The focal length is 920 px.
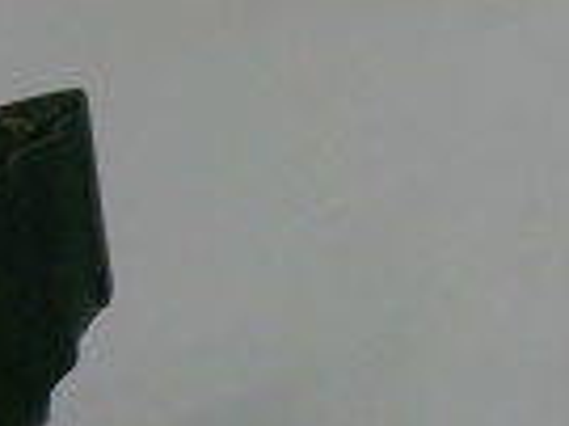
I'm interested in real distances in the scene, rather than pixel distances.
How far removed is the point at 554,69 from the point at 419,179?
65mm

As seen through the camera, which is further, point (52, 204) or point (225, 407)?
point (225, 407)

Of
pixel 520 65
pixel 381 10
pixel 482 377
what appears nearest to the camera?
pixel 482 377

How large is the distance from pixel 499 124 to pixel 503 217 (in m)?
0.037

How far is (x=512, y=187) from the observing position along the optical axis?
0.767 ft

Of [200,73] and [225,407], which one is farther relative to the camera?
[200,73]

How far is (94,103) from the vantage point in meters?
0.276

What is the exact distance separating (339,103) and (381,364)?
0.301 ft

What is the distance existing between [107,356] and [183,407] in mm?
22

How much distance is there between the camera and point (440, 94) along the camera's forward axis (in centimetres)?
26.5

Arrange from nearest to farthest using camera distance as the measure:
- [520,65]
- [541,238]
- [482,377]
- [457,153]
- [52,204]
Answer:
[52,204]
[482,377]
[541,238]
[457,153]
[520,65]

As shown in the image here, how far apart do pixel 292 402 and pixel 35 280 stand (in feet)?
0.386

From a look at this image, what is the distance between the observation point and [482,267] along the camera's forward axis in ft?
0.707

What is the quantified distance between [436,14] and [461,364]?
14.0 cm

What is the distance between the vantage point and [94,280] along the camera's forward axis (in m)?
0.096

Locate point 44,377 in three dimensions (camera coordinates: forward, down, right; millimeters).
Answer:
(88, 14, -20)

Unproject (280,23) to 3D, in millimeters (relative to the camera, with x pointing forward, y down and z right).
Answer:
(299, -62, -1)

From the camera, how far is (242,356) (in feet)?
0.674

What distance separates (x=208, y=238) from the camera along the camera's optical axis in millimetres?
232

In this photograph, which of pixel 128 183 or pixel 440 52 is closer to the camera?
pixel 128 183

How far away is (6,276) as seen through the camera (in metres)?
0.081

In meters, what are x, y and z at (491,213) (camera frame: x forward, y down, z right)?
(0.228, 0.000, 0.052)

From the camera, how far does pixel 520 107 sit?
0.257 metres
